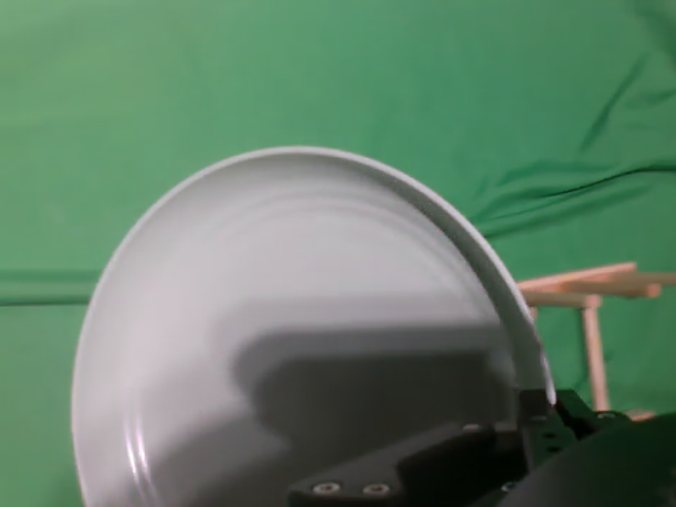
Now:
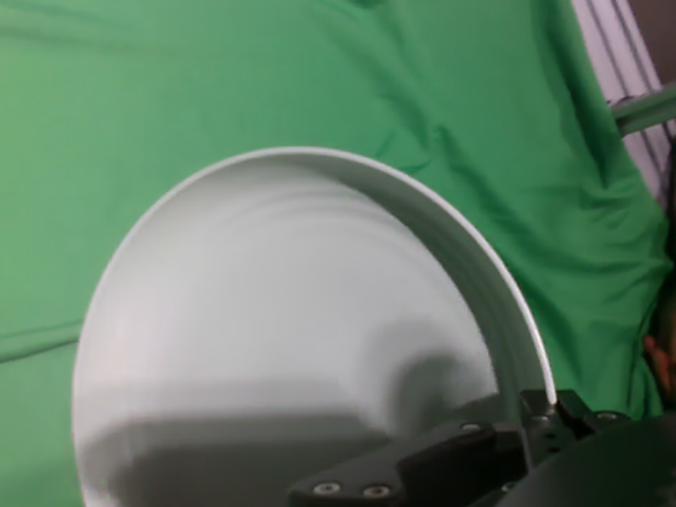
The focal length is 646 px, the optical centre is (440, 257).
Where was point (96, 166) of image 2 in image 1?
[365, 92]
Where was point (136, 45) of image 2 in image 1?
out of view
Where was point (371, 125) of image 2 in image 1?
[624, 46]
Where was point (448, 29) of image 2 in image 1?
out of view
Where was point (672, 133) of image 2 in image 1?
out of view
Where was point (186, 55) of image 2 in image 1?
out of view
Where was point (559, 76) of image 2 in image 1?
out of view
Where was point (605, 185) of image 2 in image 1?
out of view
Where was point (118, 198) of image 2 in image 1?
[383, 125]
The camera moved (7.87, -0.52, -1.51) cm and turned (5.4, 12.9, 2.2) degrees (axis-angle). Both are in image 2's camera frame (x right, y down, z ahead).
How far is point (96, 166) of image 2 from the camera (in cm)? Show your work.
In image 1: (365, 92)
Lens distortion: small
Corrected for the turn = (365, 92) rotated by (-5.4, -12.9, -2.2) degrees = (208, 155)
Shift in x = 208 - 96 = 112 px
Pixels from centre = 208 - 440 = -232 px
Depth = (focal length * move right - pixels from centre * move ahead) / shift = (646 * 7.87 - (-232) * (-1.51)) / 112 = (5084.02 - 350.32) / 112 = 4733.7 / 112 = 42.3 cm
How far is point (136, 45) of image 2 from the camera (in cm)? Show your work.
In image 1: out of view, so can't triangulate
Depth: about 45.4 cm
